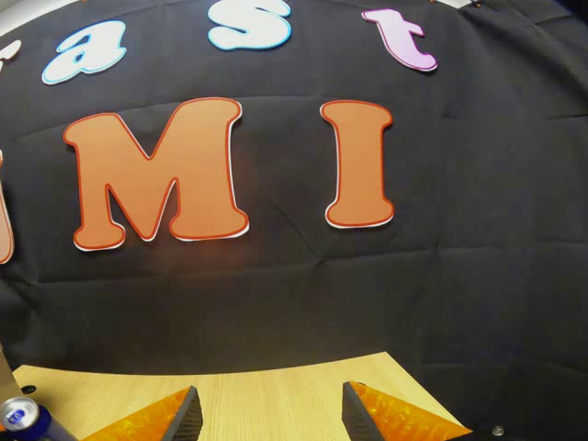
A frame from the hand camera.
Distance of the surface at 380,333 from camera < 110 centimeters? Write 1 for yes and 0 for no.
1
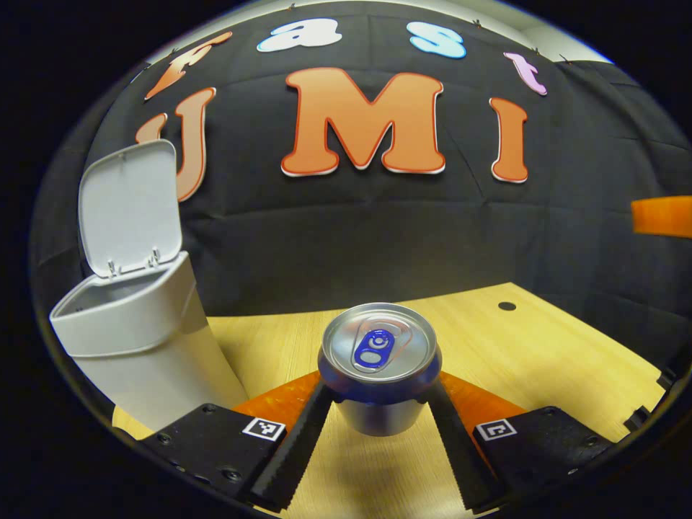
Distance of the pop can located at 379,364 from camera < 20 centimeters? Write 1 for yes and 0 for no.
1
